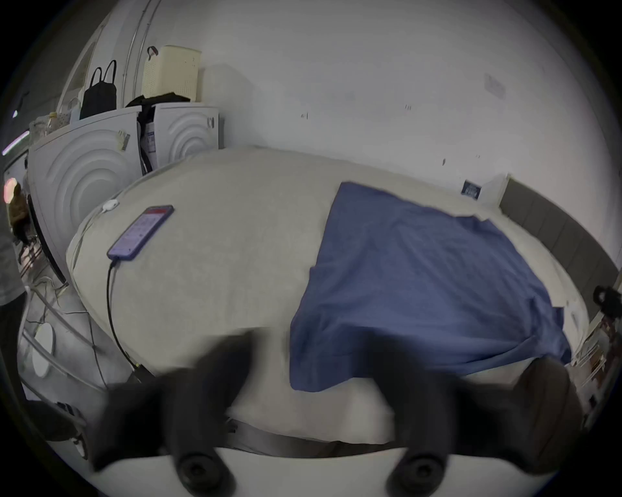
What distance separates the surface at x=460, y=220 from the camera, in centimeters? Number only. 41.1
How much distance separates the camera from the surface at x=284, y=322, in centimeters? Number only. 16.6
How far is the surface at x=262, y=124 from me, looking through this camera, in centimeters? Number only. 107.4
More than 28 cm between the camera and the surface at x=335, y=309? (Y/N) N.
In this image, which is closer: the surface at x=307, y=281 or the surface at x=344, y=216? surface at x=307, y=281
Depth estimate for the surface at x=218, y=279, please. Measure in centimeters. Number only. 19.8
Between the surface at x=344, y=216 and the surface at x=284, y=322, what's the distance, in centimeters? Number only. 21.0
